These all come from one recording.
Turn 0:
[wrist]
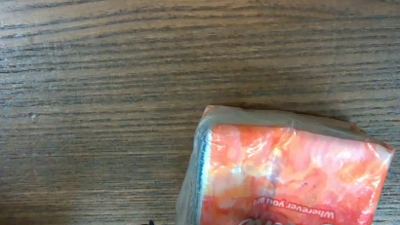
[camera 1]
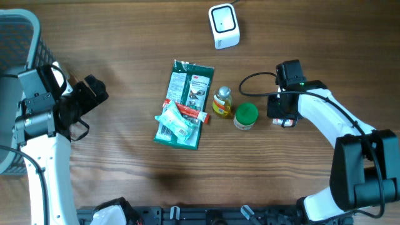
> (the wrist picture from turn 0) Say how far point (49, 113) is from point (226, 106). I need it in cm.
5.9 cm
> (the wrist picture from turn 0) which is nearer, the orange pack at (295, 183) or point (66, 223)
the orange pack at (295, 183)
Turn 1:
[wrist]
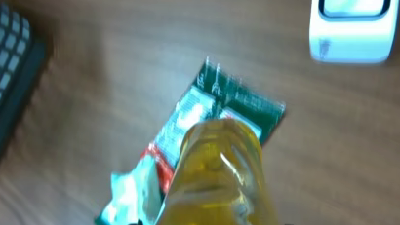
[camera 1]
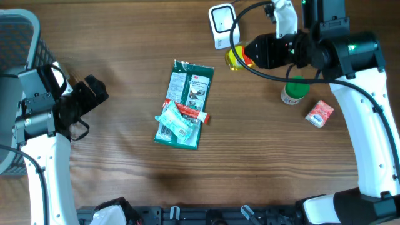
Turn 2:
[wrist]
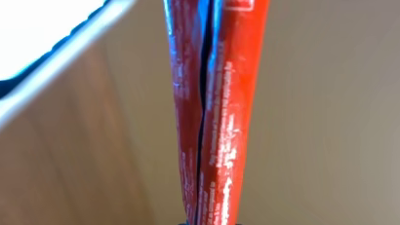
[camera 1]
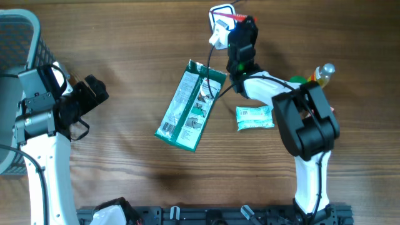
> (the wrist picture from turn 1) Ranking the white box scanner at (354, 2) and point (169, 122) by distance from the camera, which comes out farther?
point (169, 122)
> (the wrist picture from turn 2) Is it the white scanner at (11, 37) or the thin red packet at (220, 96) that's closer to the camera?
the thin red packet
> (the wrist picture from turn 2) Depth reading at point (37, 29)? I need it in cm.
10.6 cm
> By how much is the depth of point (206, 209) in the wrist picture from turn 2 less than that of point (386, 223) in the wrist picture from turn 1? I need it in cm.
26.2 cm
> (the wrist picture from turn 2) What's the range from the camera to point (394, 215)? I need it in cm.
29.9 cm
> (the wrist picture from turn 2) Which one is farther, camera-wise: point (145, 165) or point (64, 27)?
point (145, 165)
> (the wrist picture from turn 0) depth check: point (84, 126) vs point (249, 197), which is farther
point (84, 126)
